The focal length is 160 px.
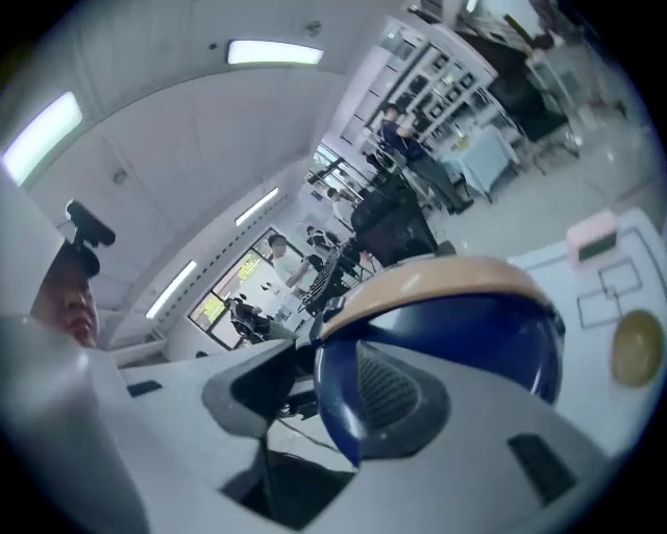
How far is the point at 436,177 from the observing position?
5.004 feet

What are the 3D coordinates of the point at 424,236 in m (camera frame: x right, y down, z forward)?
(0.647, -0.202, 0.892)

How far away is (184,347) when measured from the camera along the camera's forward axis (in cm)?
297.9

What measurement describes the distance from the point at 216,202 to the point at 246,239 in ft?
6.795

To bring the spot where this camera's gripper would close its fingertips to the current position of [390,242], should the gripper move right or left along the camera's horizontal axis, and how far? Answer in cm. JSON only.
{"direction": "right", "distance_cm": 48.9}

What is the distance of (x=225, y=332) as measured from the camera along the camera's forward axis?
366.2 centimetres

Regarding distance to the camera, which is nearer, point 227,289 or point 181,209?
point 181,209

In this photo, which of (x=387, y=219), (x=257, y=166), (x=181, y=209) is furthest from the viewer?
(x=257, y=166)

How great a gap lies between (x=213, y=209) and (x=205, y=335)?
10.394 feet

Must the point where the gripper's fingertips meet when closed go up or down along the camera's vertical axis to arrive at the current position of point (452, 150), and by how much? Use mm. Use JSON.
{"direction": "up", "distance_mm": 1513}

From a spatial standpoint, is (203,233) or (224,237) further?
(224,237)

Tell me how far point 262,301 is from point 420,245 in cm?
423.4

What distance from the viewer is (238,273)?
4154 millimetres

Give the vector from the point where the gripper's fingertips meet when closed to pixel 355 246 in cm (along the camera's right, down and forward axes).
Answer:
(46.6, -35.2, 206.8)

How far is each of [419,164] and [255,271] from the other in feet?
14.564

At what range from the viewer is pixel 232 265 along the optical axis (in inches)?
160.26

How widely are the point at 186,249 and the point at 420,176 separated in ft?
11.812

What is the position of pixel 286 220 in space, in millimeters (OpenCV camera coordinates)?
(-1139, -1452, 4649)

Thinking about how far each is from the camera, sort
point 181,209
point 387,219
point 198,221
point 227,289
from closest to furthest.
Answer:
point 387,219
point 181,209
point 198,221
point 227,289

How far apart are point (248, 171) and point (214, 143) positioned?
1.016 metres

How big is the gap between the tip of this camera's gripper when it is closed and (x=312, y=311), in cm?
125.8

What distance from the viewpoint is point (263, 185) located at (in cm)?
286.1

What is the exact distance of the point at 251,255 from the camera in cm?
441.8

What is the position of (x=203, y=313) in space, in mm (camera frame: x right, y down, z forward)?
(-3176, 1212, 3519)

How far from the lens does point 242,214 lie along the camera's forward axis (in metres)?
2.695

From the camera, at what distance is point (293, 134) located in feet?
8.024

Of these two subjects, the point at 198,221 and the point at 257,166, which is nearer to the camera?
the point at 198,221
